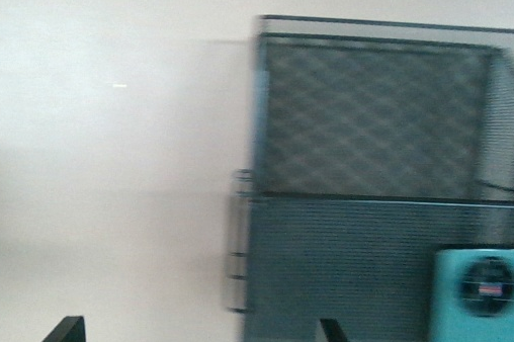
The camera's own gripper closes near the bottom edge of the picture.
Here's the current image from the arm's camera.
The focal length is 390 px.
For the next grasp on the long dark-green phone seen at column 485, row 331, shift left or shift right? right
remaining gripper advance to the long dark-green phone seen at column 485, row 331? about 0.106 m
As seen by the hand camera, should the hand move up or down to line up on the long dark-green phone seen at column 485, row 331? down
